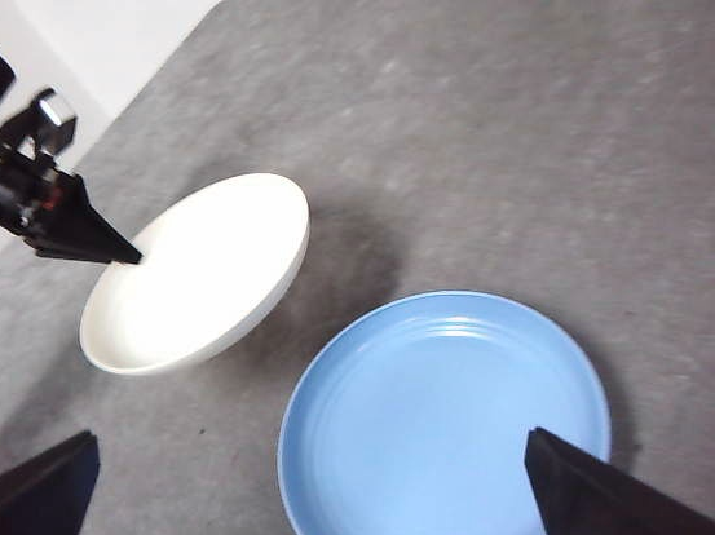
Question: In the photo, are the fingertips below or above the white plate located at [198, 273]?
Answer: Below

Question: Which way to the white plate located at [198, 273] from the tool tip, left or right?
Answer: Left

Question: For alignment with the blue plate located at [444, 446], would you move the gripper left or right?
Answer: Right

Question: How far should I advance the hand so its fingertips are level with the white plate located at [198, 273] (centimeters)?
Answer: 35.2 cm

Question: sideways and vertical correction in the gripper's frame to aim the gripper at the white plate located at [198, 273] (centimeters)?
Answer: Left: 9.3 cm, then down: 7.4 cm

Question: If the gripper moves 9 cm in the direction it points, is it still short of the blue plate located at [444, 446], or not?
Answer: Yes

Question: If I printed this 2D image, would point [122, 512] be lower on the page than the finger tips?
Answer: Yes

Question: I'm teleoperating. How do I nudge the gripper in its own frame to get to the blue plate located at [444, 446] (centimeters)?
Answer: Right: 8.1 cm, then down: 13.7 cm, then forward: 19.9 cm

